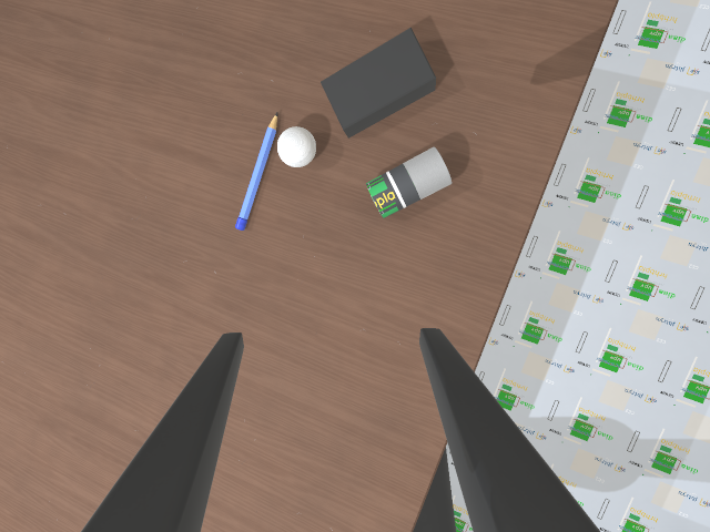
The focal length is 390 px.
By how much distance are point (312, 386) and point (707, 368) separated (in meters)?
0.905

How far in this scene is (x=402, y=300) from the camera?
0.347 m

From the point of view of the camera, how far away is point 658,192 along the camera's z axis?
856 millimetres

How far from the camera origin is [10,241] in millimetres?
415

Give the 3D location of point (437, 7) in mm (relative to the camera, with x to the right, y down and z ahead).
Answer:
(67, -216, 334)

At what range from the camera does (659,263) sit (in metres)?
0.860

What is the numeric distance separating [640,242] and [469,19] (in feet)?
2.450

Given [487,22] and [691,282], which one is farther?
[691,282]

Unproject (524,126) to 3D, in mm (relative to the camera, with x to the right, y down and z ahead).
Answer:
(134, -112, 326)

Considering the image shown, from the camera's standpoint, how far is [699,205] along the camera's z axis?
0.846 meters

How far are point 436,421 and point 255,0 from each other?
0.415 m

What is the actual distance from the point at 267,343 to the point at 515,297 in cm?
69.5

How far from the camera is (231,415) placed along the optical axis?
0.377 meters

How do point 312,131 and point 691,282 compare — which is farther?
point 691,282

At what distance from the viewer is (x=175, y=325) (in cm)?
38.4

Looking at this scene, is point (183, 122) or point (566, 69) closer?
point (566, 69)

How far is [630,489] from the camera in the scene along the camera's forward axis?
0.883 metres
